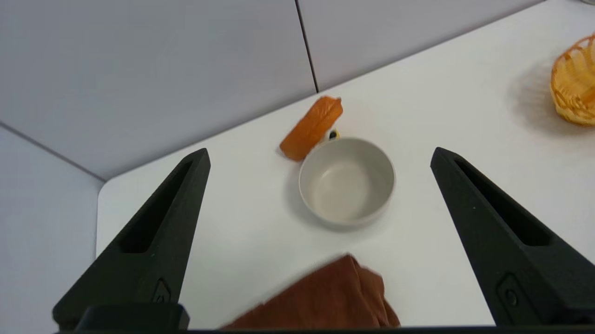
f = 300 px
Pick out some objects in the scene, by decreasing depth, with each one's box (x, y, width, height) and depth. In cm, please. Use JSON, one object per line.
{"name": "orange bread roll", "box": [279, 96, 64, 65], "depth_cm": 41.1}
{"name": "white bowl", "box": [298, 138, 97, 89], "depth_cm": 40.8}
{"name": "brown cloth", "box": [223, 255, 177, 74], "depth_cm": 30.9}

